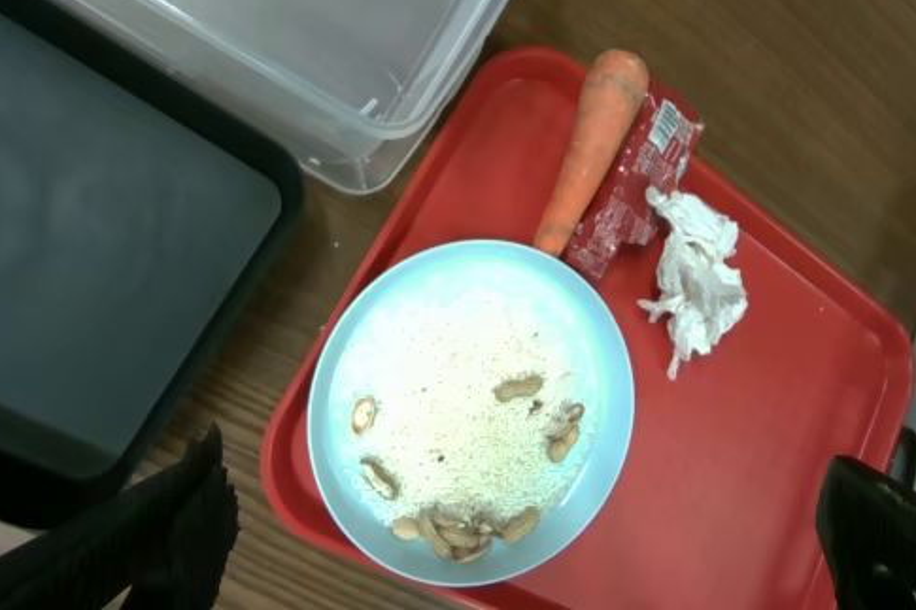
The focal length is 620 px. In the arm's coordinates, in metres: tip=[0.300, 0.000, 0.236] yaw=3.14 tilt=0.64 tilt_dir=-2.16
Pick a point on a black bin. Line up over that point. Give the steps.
Black bin: at (74, 271)
Where the gripper would land: (347, 362)
Error right in the picture ~ -0.123 m
Error up in the picture ~ 0.045 m
Picture right, in the arm's axes = (cos(yaw), sin(yaw)) = (cos(3.14), sin(3.14)) = (-1.000, 0.002)
Picture up, in the arm's axes = (-sin(yaw), cos(yaw)) = (-0.002, -1.000)
Move = error right * picture right + error up * picture up = -0.123 * (-1.000, 0.002) + 0.045 * (-0.002, -1.000) = (0.123, -0.045) m
Goal = tip + move = (0.300, 0.000) + (0.123, -0.045) = (0.423, -0.045) m
Distance to move = sqrt(0.123**2 + (-0.045)**2) = 0.131 m
Already lined up (within 0.02 m)? 0.131 >= 0.02, so no
